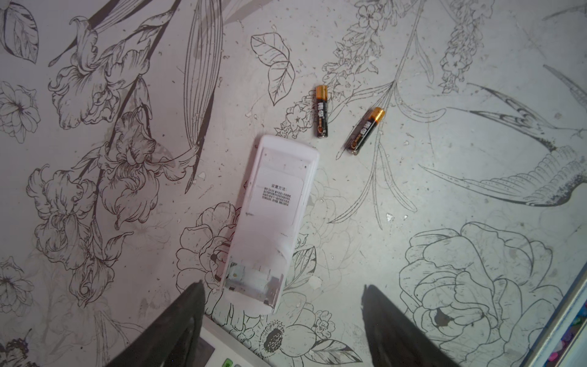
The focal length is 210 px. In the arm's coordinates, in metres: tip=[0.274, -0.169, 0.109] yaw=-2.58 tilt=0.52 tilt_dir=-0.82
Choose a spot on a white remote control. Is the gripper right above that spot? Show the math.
White remote control: at (273, 219)
Spot straight below the gripper: (290, 246)
Offset right in the image ≈ -0.015 m
Offset up in the image ≈ 0.023 m
Image right, in the arm's axes = (cos(yaw), sin(yaw)) = (cos(-2.58), sin(-2.58)) = (-0.846, -0.533)
Image up, in the arm's axes = (-sin(yaw), cos(yaw)) = (0.533, -0.846)
Move = offset right · image right + offset up · image up = -0.015 · (-0.846, -0.533) + 0.023 · (0.533, -0.846) = (0.025, -0.011) m
New position = tip + move = (0.274, -0.169) + (0.025, -0.011) = (0.299, -0.180) m
Length of the move = √(0.025² + (-0.011)²) = 0.027 m
Lined up (within 0.02 m)? 0.027 ≥ 0.02, so no
